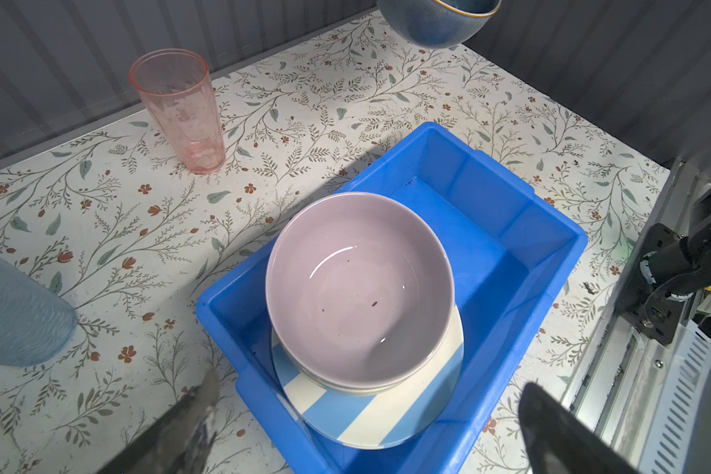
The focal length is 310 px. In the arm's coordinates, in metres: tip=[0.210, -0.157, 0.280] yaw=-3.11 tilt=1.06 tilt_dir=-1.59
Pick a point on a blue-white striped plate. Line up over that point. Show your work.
Blue-white striped plate: at (367, 422)
Spot straight below the gripper: (339, 432)
Gap right in the image ≈ 0.025 m
Gap up in the image ≈ 0.006 m
Image right, in the arm's axes = (cos(yaw), sin(yaw)) = (cos(-3.11), sin(-3.11)) = (-1.000, -0.032)
Image up, in the arm's axes = (-sin(yaw), cos(yaw)) = (0.032, -1.000)
Move = gap right × image right + gap up × image up = 0.025 × (-1.000, -0.032) + 0.006 × (0.032, -1.000) = (-0.025, -0.007) m
Goal = tip + move = (0.210, -0.157) + (-0.025, -0.007) = (0.185, -0.164) m
Distance to move = √((-0.025)² + (-0.007)²) = 0.026 m
Lined up before moving (within 0.02 m)? 0.026 ≥ 0.02, so no
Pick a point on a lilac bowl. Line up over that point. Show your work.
Lilac bowl: at (358, 279)
Spot straight below the gripper: (339, 432)
Gap right in the image ≈ 0.014 m
Gap up in the image ≈ 0.118 m
Image right, in the arm's axes = (cos(yaw), sin(yaw)) = (cos(-3.11), sin(-3.11)) = (-1.000, -0.032)
Image up, in the arm's axes = (-sin(yaw), cos(yaw)) = (0.032, -1.000)
Move = gap right × image right + gap up × image up = 0.014 × (-1.000, -0.032) + 0.118 × (0.032, -1.000) = (-0.010, -0.118) m
Goal = tip + move = (0.210, -0.157) + (-0.010, -0.118) = (0.200, -0.275) m
Distance to move = √((-0.010)² + (-0.118)²) = 0.118 m
Lined up before moving (within 0.02 m)? 0.118 ≥ 0.02, so no
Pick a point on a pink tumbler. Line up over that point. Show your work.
Pink tumbler: at (168, 74)
Spot straight below the gripper: (339, 432)
Gap right in the image ≈ -0.229 m
Gap up in the image ≈ 0.358 m
Image right, in the arm's axes = (cos(yaw), sin(yaw)) = (cos(-3.11), sin(-3.11)) = (-1.000, -0.032)
Image up, in the arm's axes = (-sin(yaw), cos(yaw)) = (0.032, -1.000)
Move = gap right × image right + gap up × image up = -0.229 × (-1.000, -0.032) + 0.358 × (0.032, -1.000) = (0.240, -0.351) m
Goal = tip + move = (0.210, -0.157) + (0.240, -0.351) = (0.450, -0.508) m
Distance to move = √(0.240² + (-0.351)²) = 0.425 m
Lined up before moving (within 0.02 m)? 0.425 ≥ 0.02, so no
